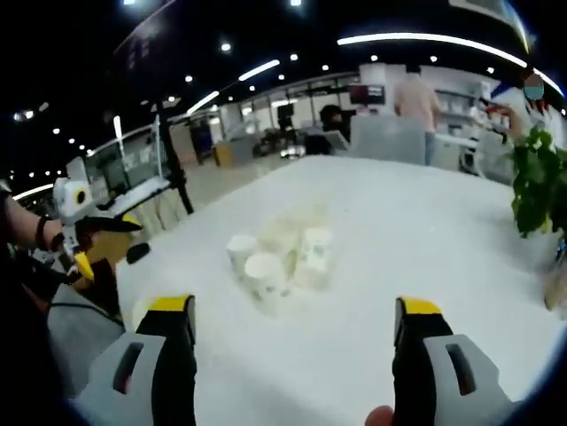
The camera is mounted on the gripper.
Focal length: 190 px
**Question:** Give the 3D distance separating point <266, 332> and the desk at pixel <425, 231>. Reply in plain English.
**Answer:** About 39.3 cm, straight-line.

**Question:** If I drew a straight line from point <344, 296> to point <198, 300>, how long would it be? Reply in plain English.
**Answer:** I get 25.4 cm.

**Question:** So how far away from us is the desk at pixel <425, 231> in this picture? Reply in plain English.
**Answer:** The depth is 36.0 cm.

